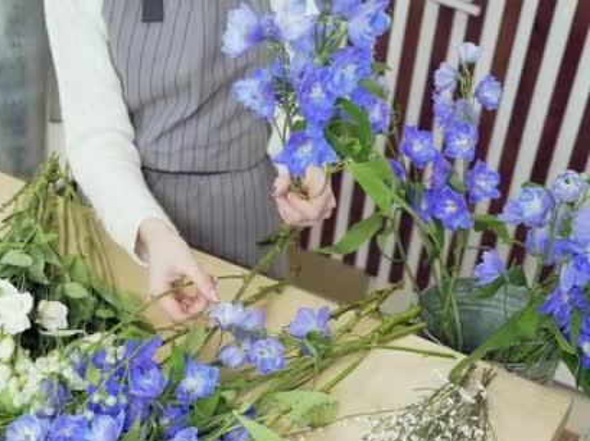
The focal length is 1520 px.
[request] What depth does the camera see the blue delphinium flower at <305, 152> at in m? Leave out the unit.
[reply] 1.60
[request] Looking at this photo, what's the depth of the spot at pixel <338, 45> in m? Leave out the unit.
[reply] 1.55
[request] Which is the far one, the spot at pixel <207, 95> or the green leaf at <502, 337>?
[reply] spot at pixel <207, 95>
[request] Which is closer: the plant pot at <483, 324>, the spot at pixel <18, 398>?
[reply] spot at pixel <18, 398>
[request] What depth would a depth sensor at the camera report for the spot at pixel <178, 312> in m? Leave out the unit.
[reply] 1.90
